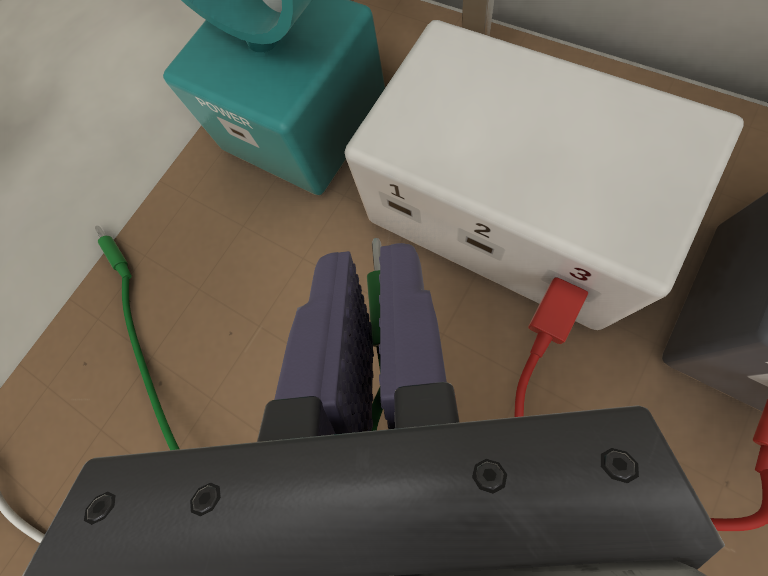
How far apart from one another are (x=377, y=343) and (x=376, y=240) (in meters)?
0.038

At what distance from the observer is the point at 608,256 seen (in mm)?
158

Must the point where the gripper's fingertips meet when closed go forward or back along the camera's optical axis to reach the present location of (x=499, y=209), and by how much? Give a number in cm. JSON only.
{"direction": "forward", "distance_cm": 3.9}

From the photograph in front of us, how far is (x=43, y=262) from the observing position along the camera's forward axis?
0.944 ft

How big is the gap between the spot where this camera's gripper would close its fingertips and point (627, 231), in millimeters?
105

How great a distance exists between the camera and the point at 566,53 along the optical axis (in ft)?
0.910

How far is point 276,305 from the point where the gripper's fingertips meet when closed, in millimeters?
137

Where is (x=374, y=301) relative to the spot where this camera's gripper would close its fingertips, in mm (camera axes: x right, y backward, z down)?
(-1, -8, 2)

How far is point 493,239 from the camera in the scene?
0.609 feet

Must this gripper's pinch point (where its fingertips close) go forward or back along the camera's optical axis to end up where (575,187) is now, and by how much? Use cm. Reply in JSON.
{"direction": "forward", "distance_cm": 3.7}

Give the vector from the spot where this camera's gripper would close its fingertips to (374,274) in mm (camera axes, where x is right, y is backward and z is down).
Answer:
(-1, -10, -7)

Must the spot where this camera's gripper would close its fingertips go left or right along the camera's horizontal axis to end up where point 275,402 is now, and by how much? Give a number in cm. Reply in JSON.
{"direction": "left", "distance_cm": 1.9}

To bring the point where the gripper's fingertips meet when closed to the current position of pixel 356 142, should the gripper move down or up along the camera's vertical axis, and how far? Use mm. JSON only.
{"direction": "up", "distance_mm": 70}

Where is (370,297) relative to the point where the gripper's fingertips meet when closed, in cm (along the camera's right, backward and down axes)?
(-0.2, -0.9, 0.1)

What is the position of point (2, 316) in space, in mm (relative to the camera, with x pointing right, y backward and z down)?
(-262, -279, 20)

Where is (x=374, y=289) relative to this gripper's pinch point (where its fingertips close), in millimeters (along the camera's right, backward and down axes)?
(-1, -9, -2)

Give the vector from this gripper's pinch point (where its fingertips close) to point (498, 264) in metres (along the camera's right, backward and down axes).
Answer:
(0.061, -0.077, -0.014)

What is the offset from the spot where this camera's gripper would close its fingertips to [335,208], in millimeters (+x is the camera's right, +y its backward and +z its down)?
(-29, -135, -54)
